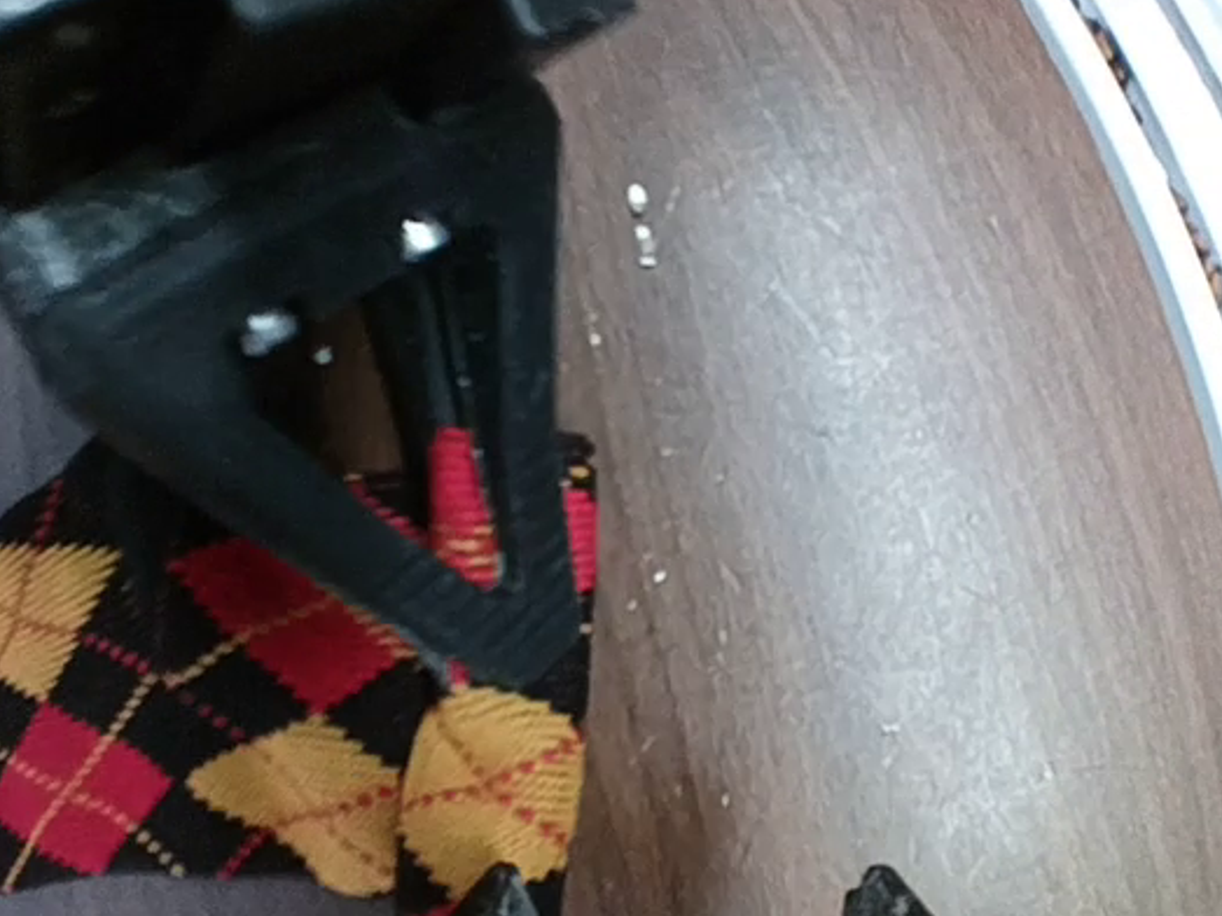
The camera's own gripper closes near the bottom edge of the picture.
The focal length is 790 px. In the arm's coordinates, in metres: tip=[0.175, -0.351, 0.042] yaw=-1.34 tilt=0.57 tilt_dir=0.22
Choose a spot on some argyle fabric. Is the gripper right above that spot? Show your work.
Argyle fabric: pixel (143, 697)
Spot straight below the gripper: (688, 834)
Gap right in the image ≈ -0.101 m
Gap up in the image ≈ 0.020 m
Image right, in the arm's axes = (cos(yaw), sin(yaw)) = (cos(-1.34), sin(-1.34)) = (0.229, -0.973)
Image up, in the arm's axes = (-sin(yaw), cos(yaw)) = (0.973, 0.229)
Move = gap right × image right + gap up × image up = -0.101 × (0.229, -0.973) + 0.020 × (0.973, 0.229) = (-0.004, 0.103) m
New position = tip + move = (0.175, -0.351) + (-0.004, 0.103) = (0.171, -0.248) m
Distance to move = √((-0.004)² + 0.103²) = 0.103 m
Lined up (within 0.02 m)? 0.103 ≥ 0.02, so no
